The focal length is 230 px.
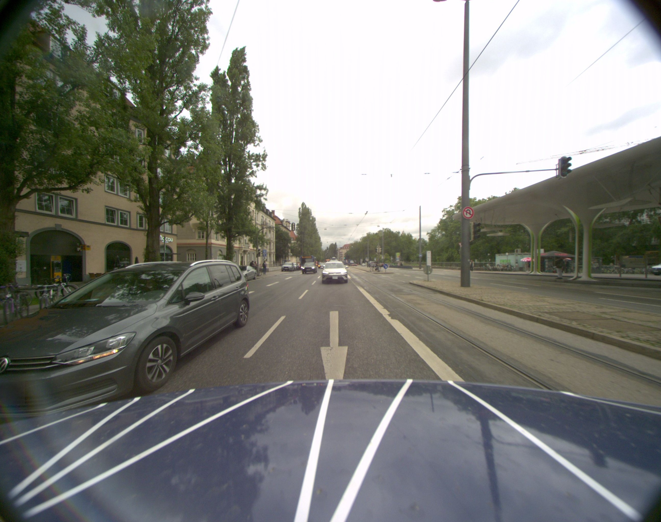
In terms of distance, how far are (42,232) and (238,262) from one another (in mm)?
33465

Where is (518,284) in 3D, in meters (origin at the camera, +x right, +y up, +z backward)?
(13.05, -1.45, -16.28)

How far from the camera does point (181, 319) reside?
11.3ft

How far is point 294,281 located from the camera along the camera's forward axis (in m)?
20.3

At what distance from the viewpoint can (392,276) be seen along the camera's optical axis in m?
22.9

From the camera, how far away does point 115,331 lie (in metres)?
2.75

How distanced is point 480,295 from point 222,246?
138 ft

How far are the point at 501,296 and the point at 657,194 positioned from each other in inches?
825

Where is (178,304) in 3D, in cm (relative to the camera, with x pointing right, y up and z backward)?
(-236, -64, -359)

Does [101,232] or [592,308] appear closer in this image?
[592,308]

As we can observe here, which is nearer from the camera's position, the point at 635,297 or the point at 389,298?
the point at 389,298

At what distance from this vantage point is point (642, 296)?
1114 centimetres

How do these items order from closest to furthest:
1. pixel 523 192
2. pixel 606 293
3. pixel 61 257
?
pixel 606 293 → pixel 523 192 → pixel 61 257

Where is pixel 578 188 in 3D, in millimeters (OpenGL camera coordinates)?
(15964, 4838, -15043)

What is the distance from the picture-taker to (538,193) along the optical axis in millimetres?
15644

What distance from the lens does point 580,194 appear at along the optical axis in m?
15.7

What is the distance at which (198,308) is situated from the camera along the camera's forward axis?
12.1 ft

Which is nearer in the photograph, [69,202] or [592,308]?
[592,308]

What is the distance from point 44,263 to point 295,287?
61.9 ft

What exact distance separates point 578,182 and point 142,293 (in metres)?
21.5

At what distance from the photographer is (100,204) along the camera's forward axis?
20.4m

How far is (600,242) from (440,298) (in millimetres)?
69068

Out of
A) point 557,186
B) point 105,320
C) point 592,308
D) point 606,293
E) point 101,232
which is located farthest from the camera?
point 101,232
